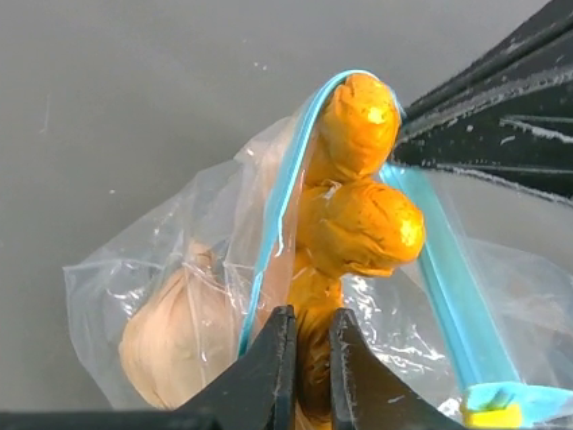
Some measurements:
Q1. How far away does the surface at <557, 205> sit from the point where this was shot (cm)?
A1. The camera is 33.9 centimetres from the surface at <557, 205>.

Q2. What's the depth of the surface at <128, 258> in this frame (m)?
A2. Close to 0.255 metres.

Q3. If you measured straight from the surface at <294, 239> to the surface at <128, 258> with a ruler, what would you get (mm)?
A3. Around 139 millimetres, point to point.

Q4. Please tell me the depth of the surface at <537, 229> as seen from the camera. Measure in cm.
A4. 33.0 centimetres, roughly.

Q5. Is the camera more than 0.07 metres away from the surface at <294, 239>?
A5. Yes

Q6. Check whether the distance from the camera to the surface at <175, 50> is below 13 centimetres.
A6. No

